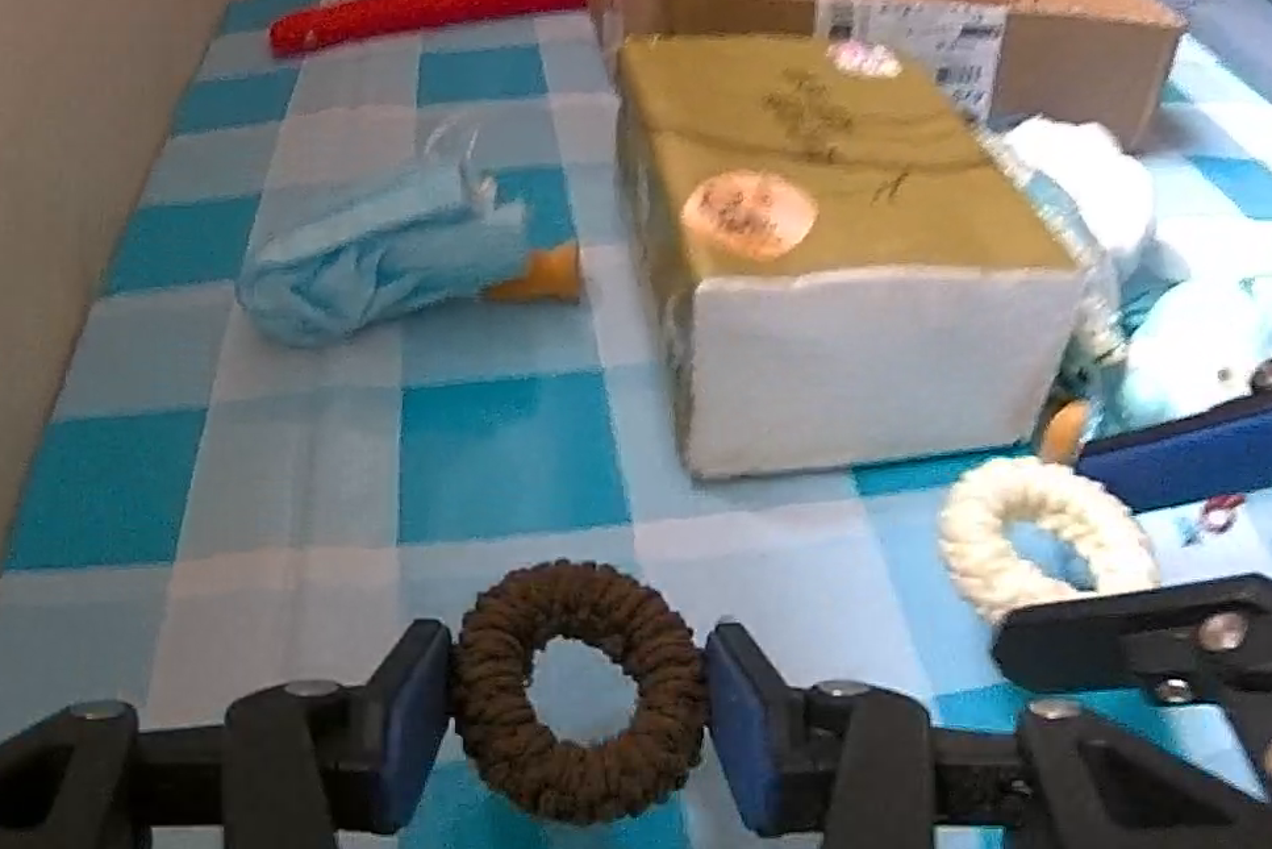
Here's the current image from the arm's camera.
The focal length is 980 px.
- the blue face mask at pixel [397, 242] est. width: 41 millimeters
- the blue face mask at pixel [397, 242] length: 80 millimeters
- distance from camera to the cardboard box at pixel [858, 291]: 204 millimeters
